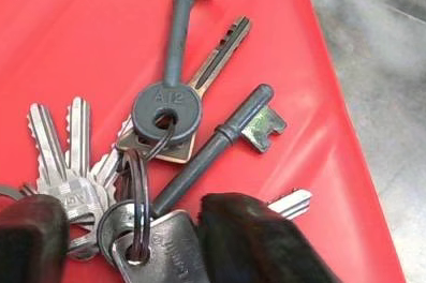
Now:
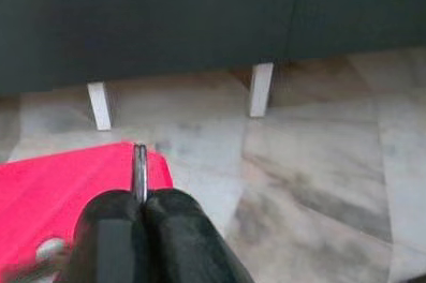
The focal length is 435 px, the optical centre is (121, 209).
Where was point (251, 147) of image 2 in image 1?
out of view
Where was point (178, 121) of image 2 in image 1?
out of view
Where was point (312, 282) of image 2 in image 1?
[402, 130]
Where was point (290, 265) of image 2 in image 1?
[370, 104]
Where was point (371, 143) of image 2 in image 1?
out of view
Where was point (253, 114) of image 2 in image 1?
out of view
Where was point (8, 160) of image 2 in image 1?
out of view
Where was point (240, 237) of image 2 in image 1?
hidden
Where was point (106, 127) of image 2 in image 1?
out of view
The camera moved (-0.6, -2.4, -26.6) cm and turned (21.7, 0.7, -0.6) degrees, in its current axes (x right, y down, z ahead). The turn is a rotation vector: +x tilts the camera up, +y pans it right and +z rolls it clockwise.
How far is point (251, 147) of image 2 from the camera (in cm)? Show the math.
Match in image 1: out of view, so can't triangulate
Estimated depth: about 106.0 cm
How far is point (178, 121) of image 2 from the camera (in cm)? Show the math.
Match in image 1: out of view, so can't triangulate
Estimated depth: about 115.6 cm
